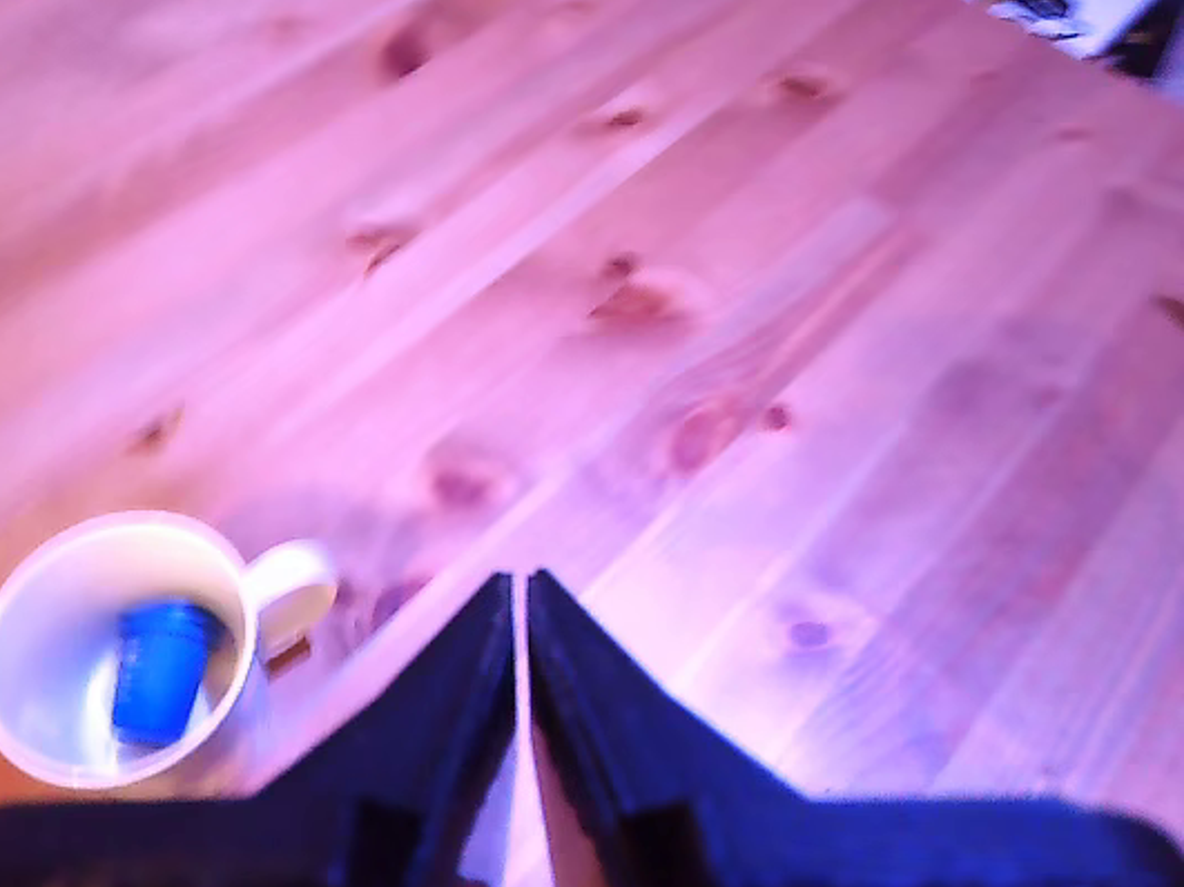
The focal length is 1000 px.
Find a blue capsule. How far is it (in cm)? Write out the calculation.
Pixel: (163, 669)
Edges: (118, 657), (199, 688)
Apparent size = √((199 - 118)² + (688 - 657)²) = 87 px
True size ≈ 3.0 cm
Depth = focal length · true size / apparent size = 1000 · 3.0 / 87 = 34.5 cm
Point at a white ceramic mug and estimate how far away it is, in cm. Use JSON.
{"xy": [36, 607], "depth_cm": 32.5}
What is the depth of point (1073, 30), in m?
1.13
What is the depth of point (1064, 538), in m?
0.43
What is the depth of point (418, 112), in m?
0.56
